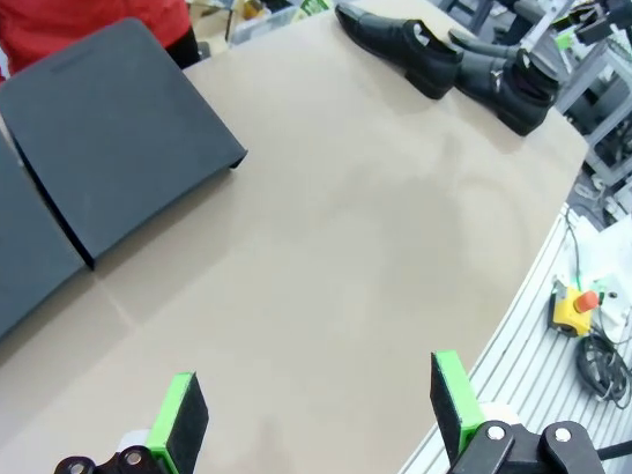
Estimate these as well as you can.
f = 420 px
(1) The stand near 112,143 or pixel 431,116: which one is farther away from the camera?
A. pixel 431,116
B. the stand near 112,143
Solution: A
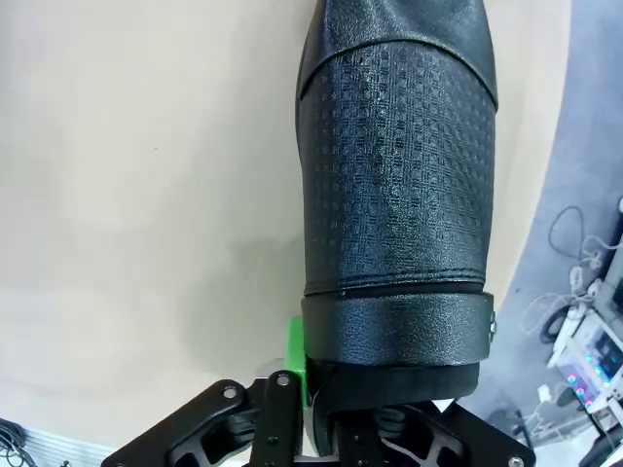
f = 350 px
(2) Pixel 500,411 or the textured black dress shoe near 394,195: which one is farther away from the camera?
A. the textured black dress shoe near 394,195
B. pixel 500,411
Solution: B
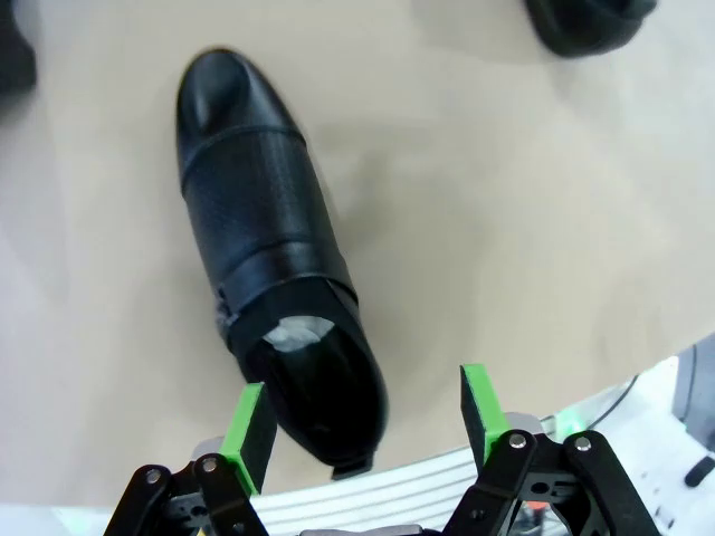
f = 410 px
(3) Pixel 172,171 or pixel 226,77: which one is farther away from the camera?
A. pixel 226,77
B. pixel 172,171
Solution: B
